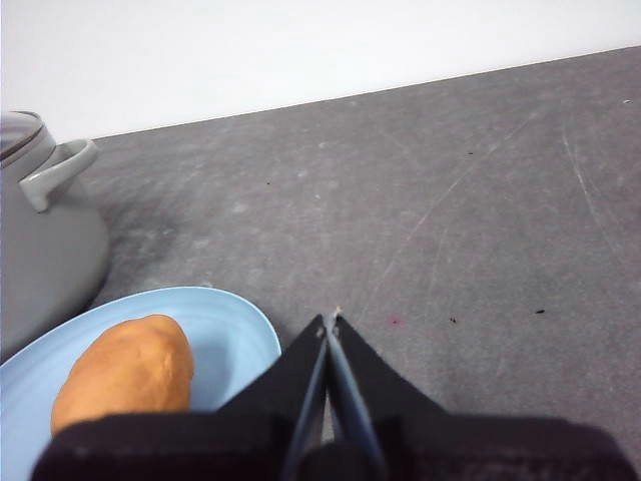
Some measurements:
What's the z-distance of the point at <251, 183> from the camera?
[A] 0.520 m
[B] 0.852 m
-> A
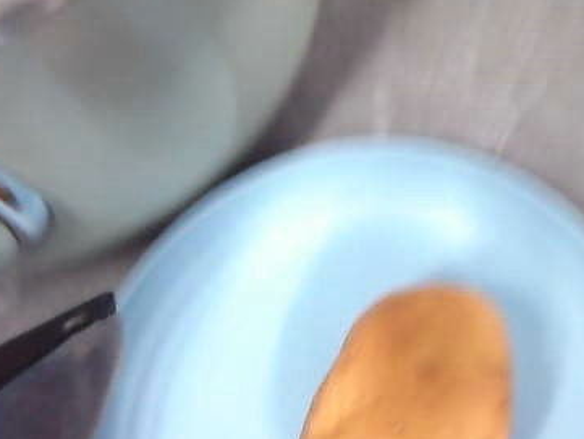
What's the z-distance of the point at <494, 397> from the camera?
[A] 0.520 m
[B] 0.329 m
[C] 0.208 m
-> C
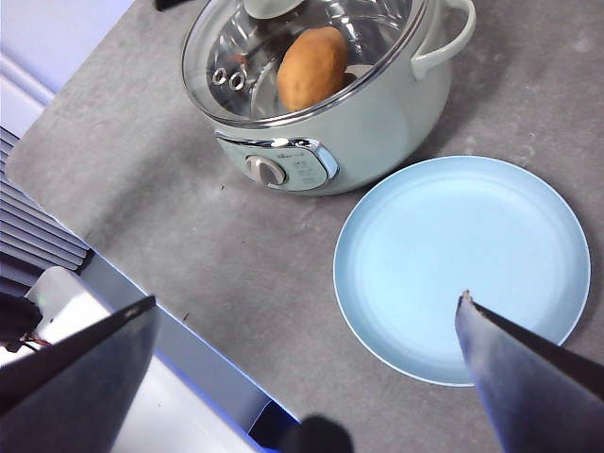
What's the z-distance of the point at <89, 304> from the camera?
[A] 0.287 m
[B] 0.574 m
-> B
